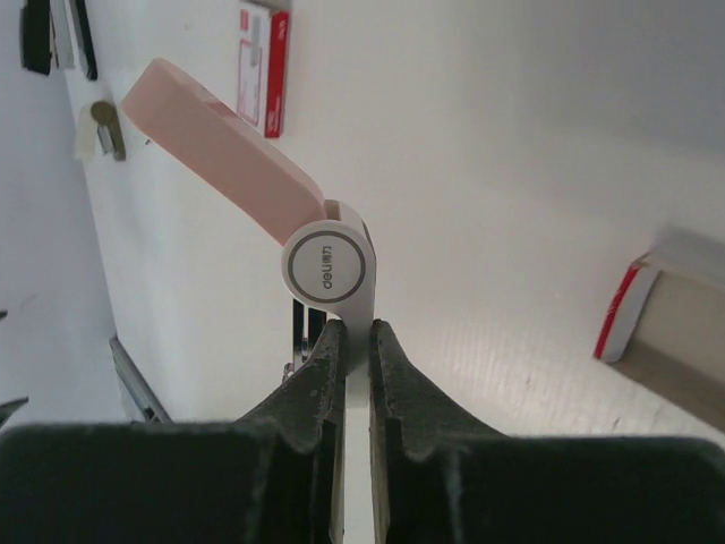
Prompt: closer to camera: the point at (x=320, y=24) or the point at (x=198, y=93)?
Options: the point at (x=198, y=93) | the point at (x=320, y=24)
Response: the point at (x=198, y=93)

Prompt: Between the point at (x=428, y=434) and the point at (x=238, y=153), which is nearer the lens?
Options: the point at (x=238, y=153) | the point at (x=428, y=434)
Response: the point at (x=428, y=434)

Prompt: Quick one: depth of the point at (x=109, y=271)?
Options: 229.2 cm | 78.3 cm | 392.2 cm | 133.9 cm
Response: 78.3 cm

Prompt: what is distance of the point at (x=352, y=347) to the camera
Options: 22.6 cm | 11.6 cm
Response: 11.6 cm

